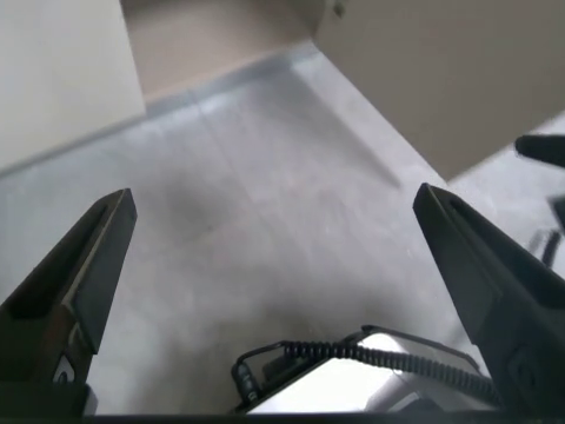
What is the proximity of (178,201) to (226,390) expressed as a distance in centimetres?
34.8

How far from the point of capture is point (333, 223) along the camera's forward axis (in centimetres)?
76.9

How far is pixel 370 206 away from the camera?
2.611 ft

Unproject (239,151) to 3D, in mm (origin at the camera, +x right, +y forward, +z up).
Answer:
(-87, 766, 121)

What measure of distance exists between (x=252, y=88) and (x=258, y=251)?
0.34m

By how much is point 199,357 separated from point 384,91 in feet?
1.88

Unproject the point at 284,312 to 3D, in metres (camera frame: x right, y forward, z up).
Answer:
(0.002, 0.702, -0.183)

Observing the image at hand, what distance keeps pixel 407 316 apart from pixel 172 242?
0.47 m

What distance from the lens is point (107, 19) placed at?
0.43 m

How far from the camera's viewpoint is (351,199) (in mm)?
793

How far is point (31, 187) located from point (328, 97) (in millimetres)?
613

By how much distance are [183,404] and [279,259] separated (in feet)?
0.98

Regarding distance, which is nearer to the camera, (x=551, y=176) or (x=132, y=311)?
(x=132, y=311)

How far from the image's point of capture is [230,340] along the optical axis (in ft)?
2.18

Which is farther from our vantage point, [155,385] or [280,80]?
[280,80]

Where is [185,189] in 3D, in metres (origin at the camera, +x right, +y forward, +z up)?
(-0.187, 0.729, 0.044)

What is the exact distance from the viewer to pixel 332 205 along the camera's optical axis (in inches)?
30.66

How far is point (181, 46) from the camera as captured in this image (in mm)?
676

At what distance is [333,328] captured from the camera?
719 mm

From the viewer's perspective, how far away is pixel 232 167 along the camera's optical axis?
75.5 cm
